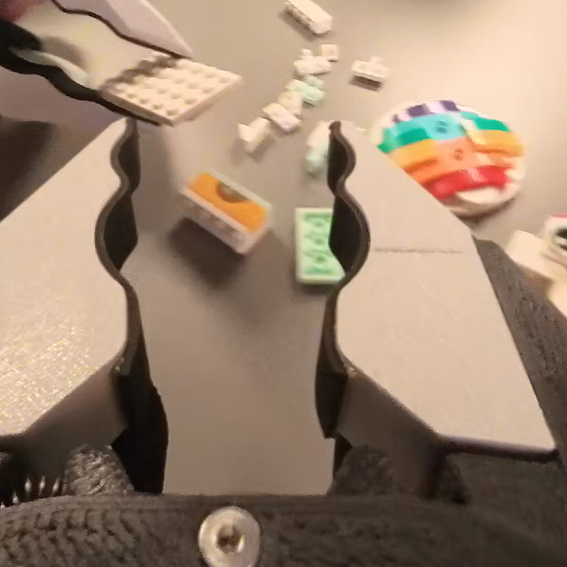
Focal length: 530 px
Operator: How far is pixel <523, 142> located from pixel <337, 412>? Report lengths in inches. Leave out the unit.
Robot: 8.0
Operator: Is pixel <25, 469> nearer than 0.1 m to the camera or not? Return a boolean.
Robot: True
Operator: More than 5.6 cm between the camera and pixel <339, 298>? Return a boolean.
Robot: True
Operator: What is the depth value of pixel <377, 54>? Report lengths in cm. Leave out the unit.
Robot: 26.9
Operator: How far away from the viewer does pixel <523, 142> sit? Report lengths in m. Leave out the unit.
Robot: 0.240
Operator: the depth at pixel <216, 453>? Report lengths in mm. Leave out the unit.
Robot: 178
